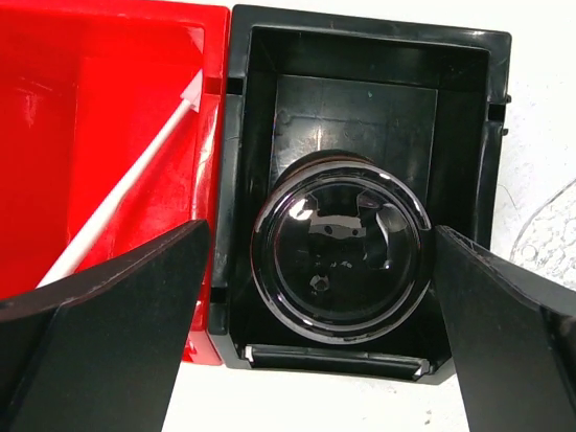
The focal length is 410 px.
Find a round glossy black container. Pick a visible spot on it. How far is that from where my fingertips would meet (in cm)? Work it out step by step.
Where the fingertips would meet: pixel (318, 233), depth ≈ 14.9 cm
Round glossy black container: pixel (342, 264), depth ≈ 14.3 cm
Forward = object depth − fingertip depth = 14.3 − 14.9 = -0.6 cm
Right of the fingertips ≈ 0.8 cm
Down from the fingertips ≈ 1.0 cm
Distance = √(forward² + right² + down²) = √((-0.6)² + 0.8² + 1.0²) = 1.4 cm
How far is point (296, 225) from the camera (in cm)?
14.0
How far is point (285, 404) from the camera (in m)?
0.258
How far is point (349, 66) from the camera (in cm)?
21.8
